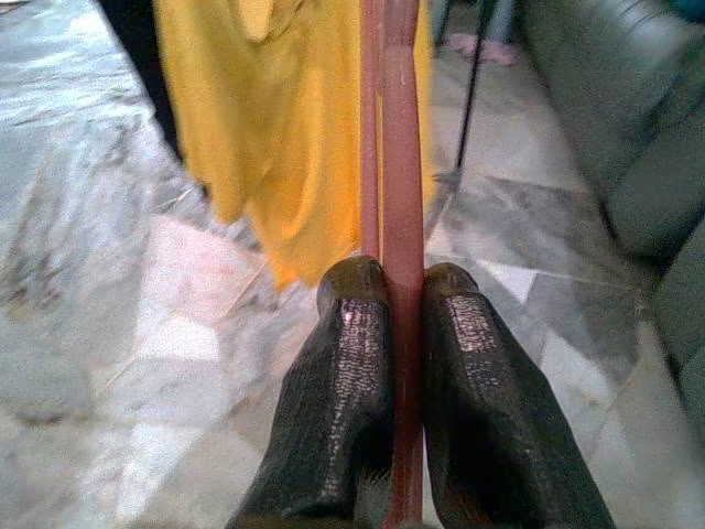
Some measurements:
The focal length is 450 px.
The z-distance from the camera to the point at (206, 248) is 103.4 cm.
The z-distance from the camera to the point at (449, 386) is 6.2 cm.
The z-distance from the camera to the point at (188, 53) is 42.9 cm.
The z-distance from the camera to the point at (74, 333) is 88.6 cm.
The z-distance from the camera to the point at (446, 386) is 6.3 cm.
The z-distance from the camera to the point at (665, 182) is 85.9 cm.
